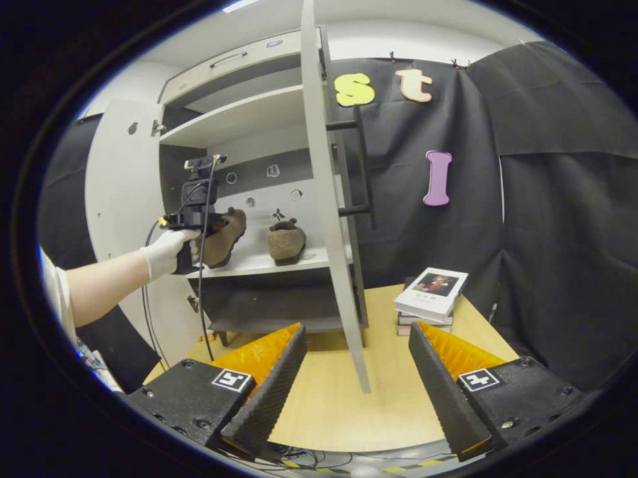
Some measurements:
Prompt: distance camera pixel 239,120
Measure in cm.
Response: 49.1 centimeters.

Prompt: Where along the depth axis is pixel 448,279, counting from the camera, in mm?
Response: 630 millimeters.

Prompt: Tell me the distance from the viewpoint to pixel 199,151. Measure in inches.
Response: 25.1 inches.

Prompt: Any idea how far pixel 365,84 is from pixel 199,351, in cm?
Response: 149.2 centimeters.

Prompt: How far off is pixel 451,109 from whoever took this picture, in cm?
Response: 71.0 centimeters.

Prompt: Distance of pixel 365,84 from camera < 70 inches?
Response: Yep.

